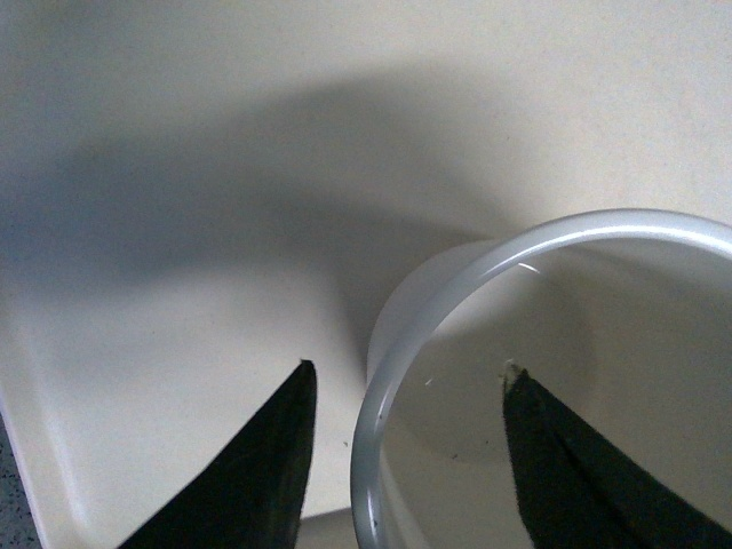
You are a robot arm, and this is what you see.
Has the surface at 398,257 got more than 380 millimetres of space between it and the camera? nope
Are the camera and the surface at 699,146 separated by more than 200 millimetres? nope
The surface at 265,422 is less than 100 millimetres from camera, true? yep
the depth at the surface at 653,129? 152 millimetres
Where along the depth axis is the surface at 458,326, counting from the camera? 152 millimetres
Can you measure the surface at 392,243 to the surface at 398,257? 5 millimetres
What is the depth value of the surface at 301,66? 148 millimetres
